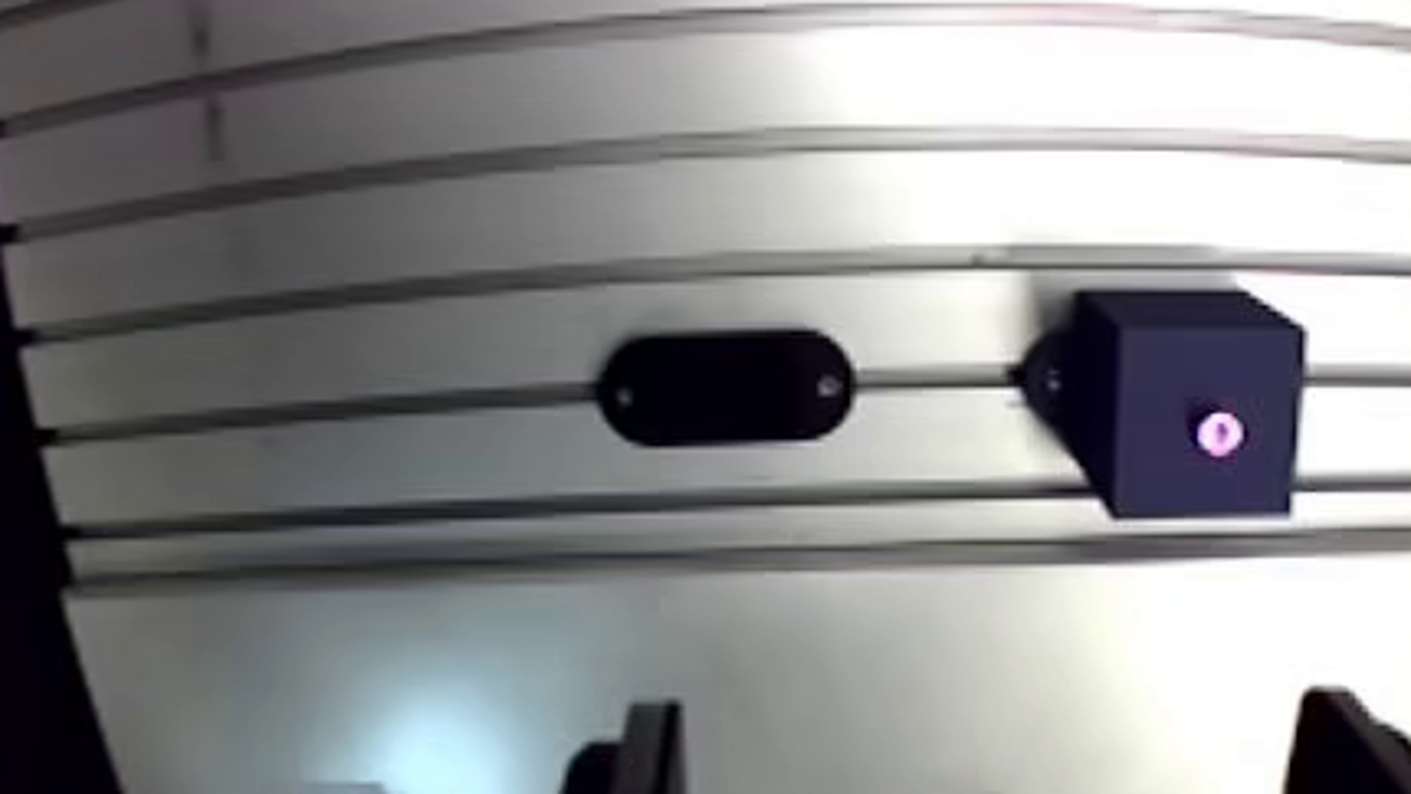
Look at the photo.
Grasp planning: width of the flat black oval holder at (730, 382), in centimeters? 4.5
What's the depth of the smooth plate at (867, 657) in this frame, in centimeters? 56.1
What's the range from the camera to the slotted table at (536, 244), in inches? 19.4
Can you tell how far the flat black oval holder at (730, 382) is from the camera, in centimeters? 50.1
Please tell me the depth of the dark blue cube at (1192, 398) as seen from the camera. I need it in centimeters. 44.2
